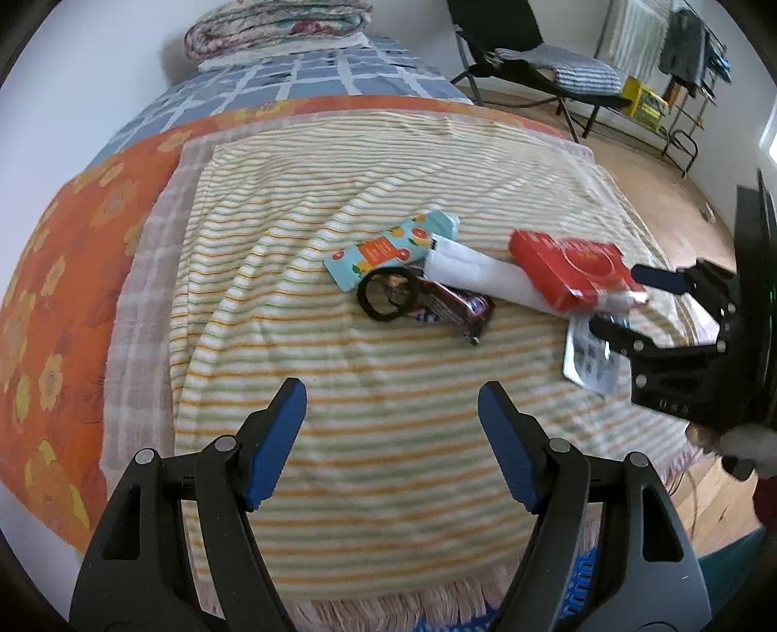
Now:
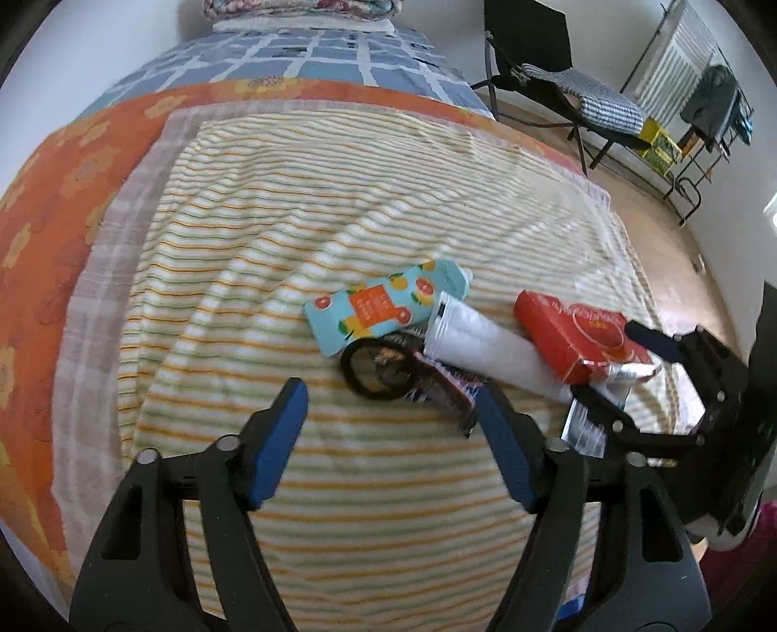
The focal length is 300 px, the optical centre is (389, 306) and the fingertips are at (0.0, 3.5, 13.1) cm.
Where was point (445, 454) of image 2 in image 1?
[457, 364]
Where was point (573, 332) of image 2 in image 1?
[562, 265]
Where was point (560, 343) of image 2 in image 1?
[550, 275]
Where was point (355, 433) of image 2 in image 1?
[375, 351]
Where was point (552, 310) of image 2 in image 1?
[542, 246]
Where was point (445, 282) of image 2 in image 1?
[435, 227]
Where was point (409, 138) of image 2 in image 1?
[393, 131]
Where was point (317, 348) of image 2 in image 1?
[337, 289]
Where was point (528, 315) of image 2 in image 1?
[518, 250]
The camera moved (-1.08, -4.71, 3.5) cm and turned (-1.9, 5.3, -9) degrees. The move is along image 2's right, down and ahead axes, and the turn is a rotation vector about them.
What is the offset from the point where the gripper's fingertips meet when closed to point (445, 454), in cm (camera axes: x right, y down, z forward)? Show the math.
In image 1: (457, 364)
Lens distortion: too large to triangulate
Depth ~ 15.0 cm
Right of the camera ~ 3.1 cm
Down from the camera ~ 8.2 cm
From the fingertips = (right, down, depth) - fingertips = (3.1, 8.2, 15.0) - (0.0, 3.5, 13.1) = (3.1, 4.7, 1.9) cm
Between the fingers? no
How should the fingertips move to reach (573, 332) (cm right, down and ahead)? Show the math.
In image 1: (562, 265)
Lens distortion: too large to triangulate
Depth ~ 17.7 cm
Right of the camera ~ 12.6 cm
Down from the camera ~ 1.8 cm
From the fingertips = (right, down, depth) - fingertips = (12.6, 1.8, 17.7) - (0.0, 3.5, 13.1) = (12.6, -1.7, 4.6) cm
Between the fingers? no
